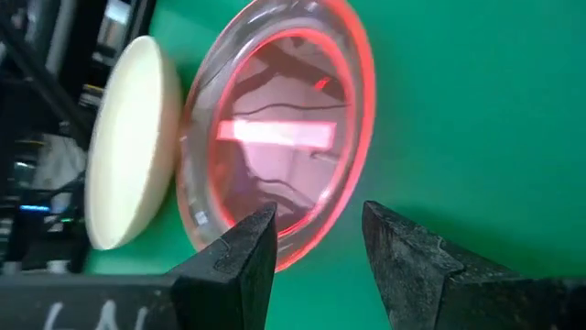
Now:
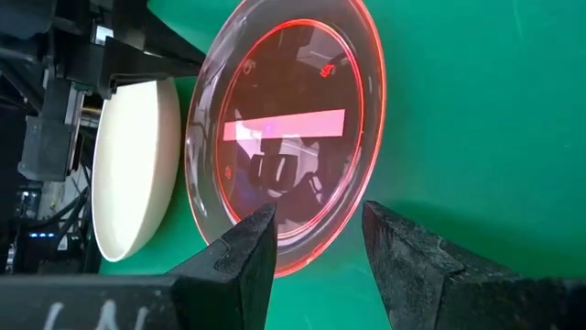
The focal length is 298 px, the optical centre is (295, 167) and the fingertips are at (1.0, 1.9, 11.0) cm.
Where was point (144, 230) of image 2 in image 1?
[137, 221]
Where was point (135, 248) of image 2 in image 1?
[127, 238]
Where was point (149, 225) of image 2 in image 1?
[143, 217]
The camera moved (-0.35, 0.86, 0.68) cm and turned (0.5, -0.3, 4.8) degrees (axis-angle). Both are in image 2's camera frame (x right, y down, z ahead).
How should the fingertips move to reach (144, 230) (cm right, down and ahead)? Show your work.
Same point in image 1: (137, 221)
Lens distortion: small
Corrected for the turn = (137, 221) rotated by (-0.5, 0.3, -4.8) degrees = (144, 237)
Parallax in y = 237 - 230 = 7 px, too small to triangulate
Estimated depth: about 24.5 cm
Right of the camera: about -12.6 cm
Down from the camera: about 5.2 cm
Offset = (right, down, depth) - fingertips = (-12.6, 5.2, 24.5) - (1.0, 1.9, 11.0) = (-13.6, 3.3, 13.5) cm
Is that point where the fingertips would close? no
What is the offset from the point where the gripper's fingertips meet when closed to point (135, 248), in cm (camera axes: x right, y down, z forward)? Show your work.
Same point in image 1: (127, 238)
Lens distortion: small
Corrected for the turn = (127, 238) rotated by (-0.5, 0.3, -4.8) degrees = (135, 254)
Parallax in y = 254 - 248 = 6 px, too small to triangulate
Estimated depth: about 25.5 cm
Right of the camera: about -13.9 cm
Down from the camera: about 7.0 cm
Offset = (right, down, depth) - fingertips = (-13.9, 7.0, 25.5) - (1.0, 1.9, 11.0) = (-14.9, 5.1, 14.5) cm
Is that point where the fingertips would close? no
